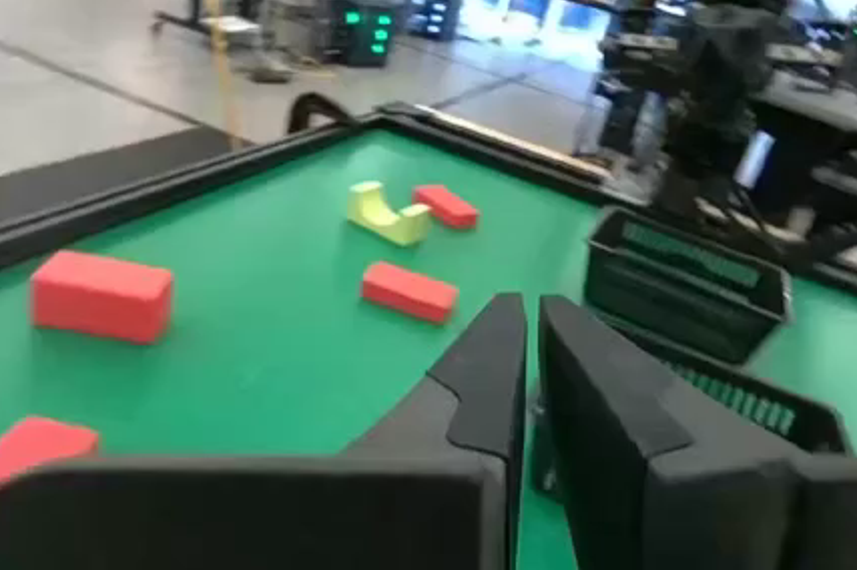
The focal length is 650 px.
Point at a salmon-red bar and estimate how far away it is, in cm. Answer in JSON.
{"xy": [101, 296], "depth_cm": 34.2}
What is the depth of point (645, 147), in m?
0.87
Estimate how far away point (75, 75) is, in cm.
342.7
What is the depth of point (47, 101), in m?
3.02
